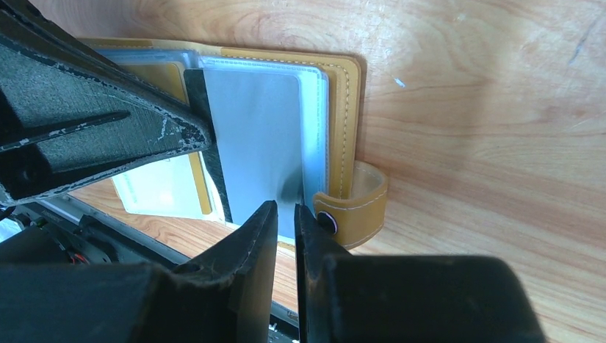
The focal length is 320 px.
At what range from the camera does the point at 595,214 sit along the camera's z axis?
3.87 inches

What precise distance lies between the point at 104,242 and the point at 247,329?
299 mm

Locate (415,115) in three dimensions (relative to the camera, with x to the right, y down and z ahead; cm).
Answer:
(3.9, -1.9, 10.9)

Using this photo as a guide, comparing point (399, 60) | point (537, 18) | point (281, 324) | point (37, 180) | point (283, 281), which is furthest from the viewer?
point (281, 324)

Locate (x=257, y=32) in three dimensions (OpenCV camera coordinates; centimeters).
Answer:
(-1.8, -5.4, 12.2)

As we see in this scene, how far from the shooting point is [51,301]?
0.102ft

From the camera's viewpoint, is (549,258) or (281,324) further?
(281,324)

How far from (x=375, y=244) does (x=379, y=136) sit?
0.06m

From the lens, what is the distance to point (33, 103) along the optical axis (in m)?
0.12

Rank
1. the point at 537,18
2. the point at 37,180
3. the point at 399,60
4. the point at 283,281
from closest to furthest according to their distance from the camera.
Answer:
the point at 537,18
the point at 399,60
the point at 37,180
the point at 283,281

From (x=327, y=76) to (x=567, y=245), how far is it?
3.93 inches

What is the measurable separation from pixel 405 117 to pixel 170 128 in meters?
0.10

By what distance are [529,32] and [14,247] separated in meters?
0.43

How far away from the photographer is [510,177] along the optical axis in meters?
0.10

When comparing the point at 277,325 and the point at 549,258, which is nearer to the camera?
the point at 549,258

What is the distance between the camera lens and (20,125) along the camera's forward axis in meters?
0.12

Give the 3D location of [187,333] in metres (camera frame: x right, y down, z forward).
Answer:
(-0.017, 0.024, 0.045)

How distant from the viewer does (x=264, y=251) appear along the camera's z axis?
0.11 meters

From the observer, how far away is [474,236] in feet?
0.40

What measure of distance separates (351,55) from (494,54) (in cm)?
4.3

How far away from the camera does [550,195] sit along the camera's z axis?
4.00 inches

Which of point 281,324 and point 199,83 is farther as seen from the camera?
point 281,324

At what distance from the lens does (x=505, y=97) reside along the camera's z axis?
0.09 meters
